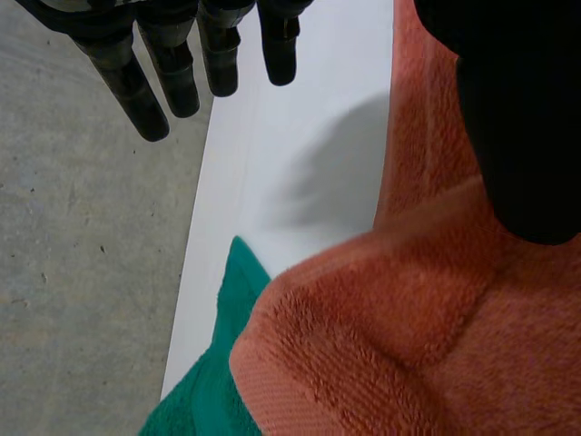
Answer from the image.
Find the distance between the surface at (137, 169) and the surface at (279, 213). ~25.9 cm
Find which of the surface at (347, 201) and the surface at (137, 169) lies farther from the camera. The surface at (137, 169)
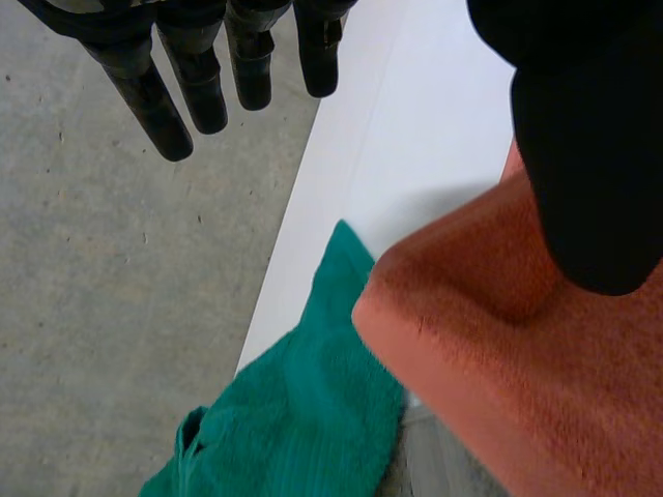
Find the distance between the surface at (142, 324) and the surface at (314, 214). ~21.8 cm
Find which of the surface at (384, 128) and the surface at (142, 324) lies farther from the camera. The surface at (142, 324)
